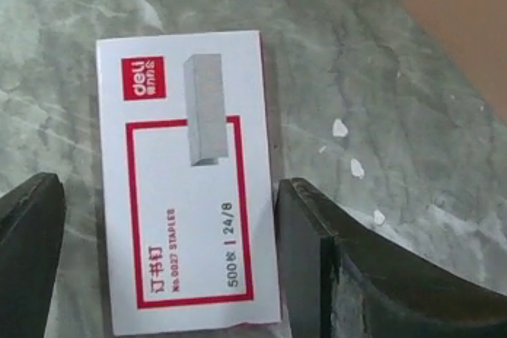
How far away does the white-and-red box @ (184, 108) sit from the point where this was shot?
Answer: 14.9 cm
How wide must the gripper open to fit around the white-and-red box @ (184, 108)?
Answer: 3.9 cm
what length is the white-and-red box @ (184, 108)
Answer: 6.8 cm
